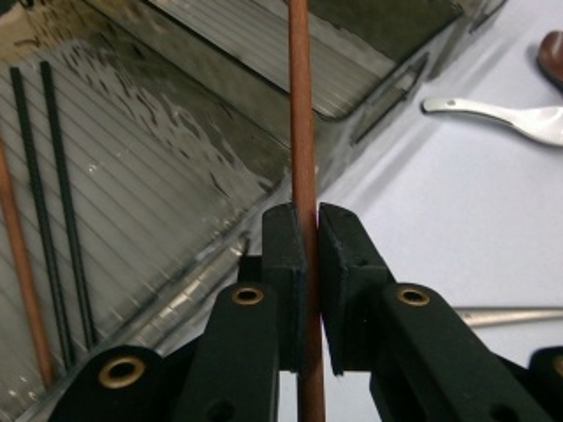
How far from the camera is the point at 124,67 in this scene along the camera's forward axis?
22.2cm

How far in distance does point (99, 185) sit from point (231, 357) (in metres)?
0.204

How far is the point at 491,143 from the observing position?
0.977 feet

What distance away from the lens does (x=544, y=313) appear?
0.226 metres

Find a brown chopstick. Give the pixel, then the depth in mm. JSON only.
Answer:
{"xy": [303, 132], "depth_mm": 109}

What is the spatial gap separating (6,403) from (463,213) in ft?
0.902

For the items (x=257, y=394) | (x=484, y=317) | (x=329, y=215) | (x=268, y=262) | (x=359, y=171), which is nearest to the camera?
(x=257, y=394)

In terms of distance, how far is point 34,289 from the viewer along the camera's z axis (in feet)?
0.629

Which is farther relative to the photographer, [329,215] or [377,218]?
[377,218]

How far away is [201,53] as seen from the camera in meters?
0.205

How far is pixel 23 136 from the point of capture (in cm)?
23.7

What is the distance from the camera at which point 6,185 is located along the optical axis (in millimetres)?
217

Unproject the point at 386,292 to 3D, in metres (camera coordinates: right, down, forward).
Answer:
(0.020, 0.015, 0.073)

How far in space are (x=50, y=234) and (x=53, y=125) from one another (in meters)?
0.082

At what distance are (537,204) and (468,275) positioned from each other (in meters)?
0.088

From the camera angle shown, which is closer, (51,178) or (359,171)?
(51,178)

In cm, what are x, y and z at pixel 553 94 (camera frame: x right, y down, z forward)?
(24.1, -10.4, 34.2)

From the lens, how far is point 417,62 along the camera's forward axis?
237 millimetres
